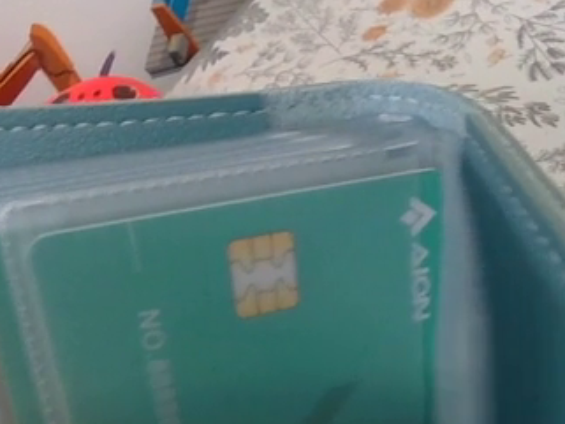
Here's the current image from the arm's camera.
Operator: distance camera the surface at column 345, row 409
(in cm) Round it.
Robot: About 9 centimetres
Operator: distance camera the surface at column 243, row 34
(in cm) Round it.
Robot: About 72 centimetres
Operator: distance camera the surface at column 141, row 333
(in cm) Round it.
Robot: About 8 centimetres
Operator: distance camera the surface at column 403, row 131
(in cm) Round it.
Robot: About 9 centimetres
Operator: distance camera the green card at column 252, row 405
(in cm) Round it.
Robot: About 9 centimetres
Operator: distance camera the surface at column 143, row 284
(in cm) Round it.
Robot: About 8 centimetres
